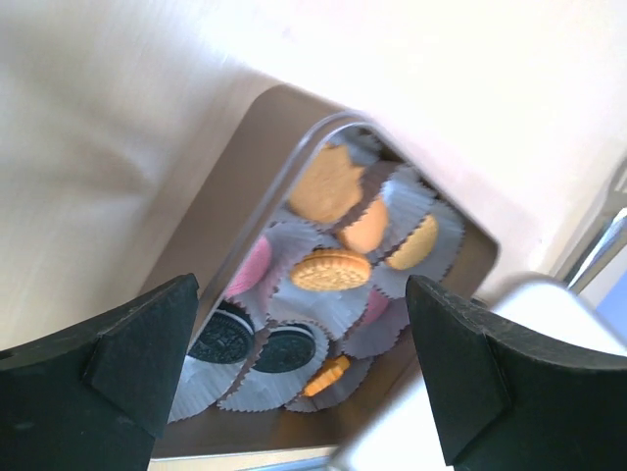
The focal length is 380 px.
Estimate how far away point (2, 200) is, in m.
0.15
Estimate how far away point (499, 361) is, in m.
0.08
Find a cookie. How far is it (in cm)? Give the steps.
Position in the image: (331, 269)
Edge pixels: (290, 272), (370, 268)
Apparent size = sqrt((370 - 290)^2 + (272 - 268)^2) = 80 px
Physical size: about 4.8 cm
Distance = focal length * physical size / apparent size = 380 * 4.8 / 80 = 22.8 cm
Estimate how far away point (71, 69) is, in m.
0.14
